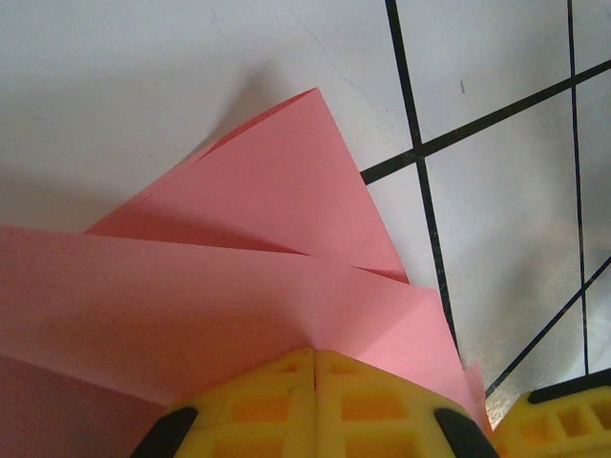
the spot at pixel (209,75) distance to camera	7.3 cm
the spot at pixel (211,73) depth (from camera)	7.3 cm
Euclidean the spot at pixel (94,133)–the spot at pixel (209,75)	2.4 cm
